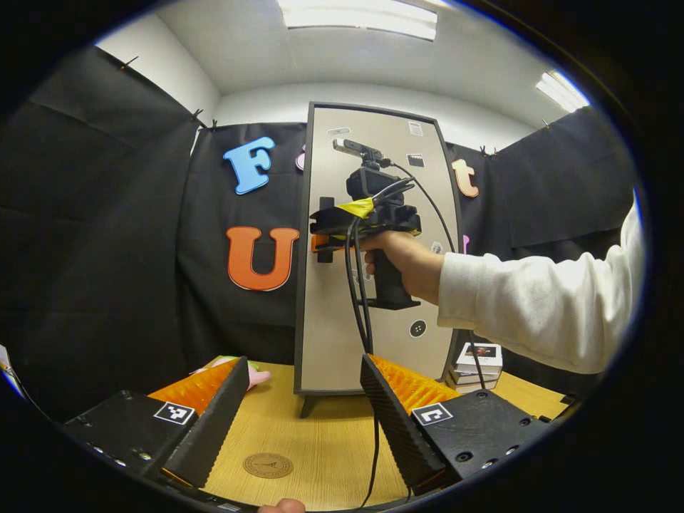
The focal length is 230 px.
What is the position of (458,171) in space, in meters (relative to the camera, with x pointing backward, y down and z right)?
(-1.034, -0.509, 0.640)

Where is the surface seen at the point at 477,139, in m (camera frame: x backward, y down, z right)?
(-1.296, -0.993, 1.069)

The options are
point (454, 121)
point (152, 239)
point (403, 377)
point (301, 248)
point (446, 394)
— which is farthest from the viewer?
point (454, 121)

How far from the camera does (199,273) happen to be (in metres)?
0.824

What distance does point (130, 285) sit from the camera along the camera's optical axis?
0.571 meters

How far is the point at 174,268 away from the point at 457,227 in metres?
1.058

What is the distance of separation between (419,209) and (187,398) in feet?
1.729

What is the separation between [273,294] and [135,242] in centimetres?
61.7

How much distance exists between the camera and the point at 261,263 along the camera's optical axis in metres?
0.881

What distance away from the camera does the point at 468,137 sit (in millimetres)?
1289

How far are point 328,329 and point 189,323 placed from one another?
2.426 ft

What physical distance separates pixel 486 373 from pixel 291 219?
98.6cm

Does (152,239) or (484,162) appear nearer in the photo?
(152,239)

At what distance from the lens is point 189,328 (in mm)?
793

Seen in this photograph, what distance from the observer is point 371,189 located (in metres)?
0.325

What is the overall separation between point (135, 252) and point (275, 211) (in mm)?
635

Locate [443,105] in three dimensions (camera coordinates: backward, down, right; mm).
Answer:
(-1350, -1401, 902)

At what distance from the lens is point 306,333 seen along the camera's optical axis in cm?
43.7

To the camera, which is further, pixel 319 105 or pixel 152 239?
pixel 152 239

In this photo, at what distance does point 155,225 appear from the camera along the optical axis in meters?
0.699

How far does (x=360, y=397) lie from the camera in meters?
0.579

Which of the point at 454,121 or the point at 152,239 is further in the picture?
the point at 454,121

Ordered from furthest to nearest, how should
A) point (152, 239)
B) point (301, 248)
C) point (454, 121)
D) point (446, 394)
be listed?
point (454, 121) → point (152, 239) → point (301, 248) → point (446, 394)
